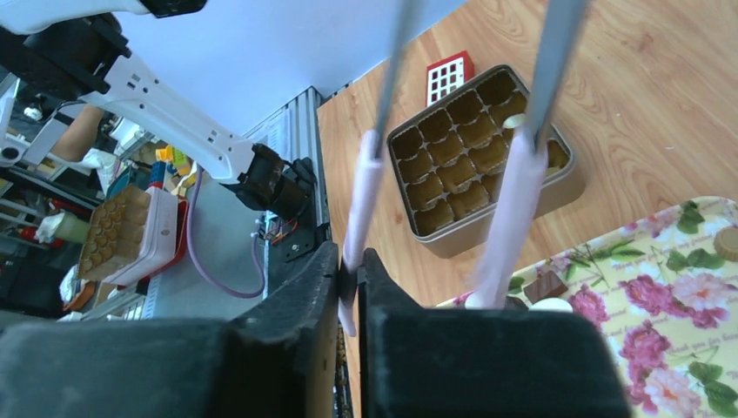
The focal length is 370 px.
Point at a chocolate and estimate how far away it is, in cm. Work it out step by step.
Pixel: (546, 287)
Opposite edges: (529, 300), (560, 279)
Apparent size = sqrt((560 - 529)^2 + (300 - 279)^2) = 37 px
Real size ≈ 3.5 cm
Distance from the camera = focal length * real size / apparent size = 370 * 3.5 / 37 = 35.0 cm
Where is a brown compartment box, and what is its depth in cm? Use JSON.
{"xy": [449, 145], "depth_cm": 46.9}
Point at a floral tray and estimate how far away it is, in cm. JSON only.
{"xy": [652, 282], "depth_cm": 31.7}
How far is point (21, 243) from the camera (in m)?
3.645
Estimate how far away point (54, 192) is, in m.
3.571
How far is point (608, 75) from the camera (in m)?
0.428
